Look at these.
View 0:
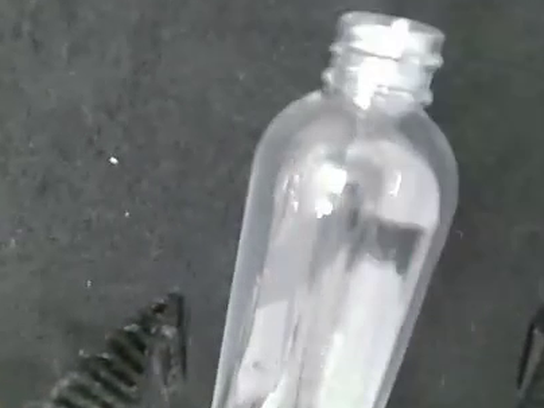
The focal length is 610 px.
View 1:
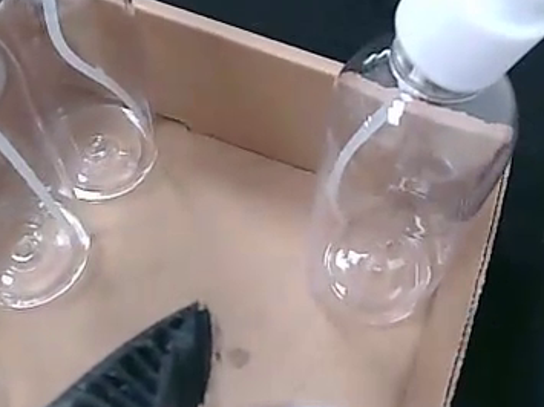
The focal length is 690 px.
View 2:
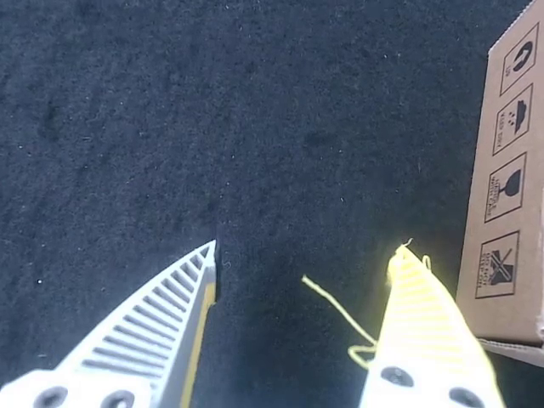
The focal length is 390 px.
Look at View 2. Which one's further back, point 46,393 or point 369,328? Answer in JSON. {"value": "point 369,328"}
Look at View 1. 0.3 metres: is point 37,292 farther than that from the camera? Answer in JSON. {"value": false}
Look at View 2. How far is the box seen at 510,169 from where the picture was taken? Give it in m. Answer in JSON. {"value_m": 0.155}
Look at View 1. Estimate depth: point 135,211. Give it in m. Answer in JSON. {"value_m": 0.226}
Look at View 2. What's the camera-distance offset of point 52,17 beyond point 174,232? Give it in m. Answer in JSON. {"value_m": 0.032}
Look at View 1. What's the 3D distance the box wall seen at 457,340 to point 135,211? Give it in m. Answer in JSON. {"value_m": 0.110}
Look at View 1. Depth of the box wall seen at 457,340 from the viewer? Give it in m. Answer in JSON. {"value_m": 0.171}
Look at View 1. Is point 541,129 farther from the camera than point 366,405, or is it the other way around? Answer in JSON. {"value": "point 541,129"}
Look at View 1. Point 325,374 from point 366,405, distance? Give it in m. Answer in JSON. {"value_m": 0.015}
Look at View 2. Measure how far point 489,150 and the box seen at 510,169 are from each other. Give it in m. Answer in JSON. {"value_m": 0.023}
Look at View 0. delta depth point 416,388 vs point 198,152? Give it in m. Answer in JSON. {"value_m": 0.029}
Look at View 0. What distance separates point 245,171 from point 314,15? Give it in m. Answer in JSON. {"value_m": 0.040}
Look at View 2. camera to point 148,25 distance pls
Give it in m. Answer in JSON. {"value_m": 0.202}
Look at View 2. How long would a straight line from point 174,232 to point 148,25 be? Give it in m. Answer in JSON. {"value_m": 0.112}
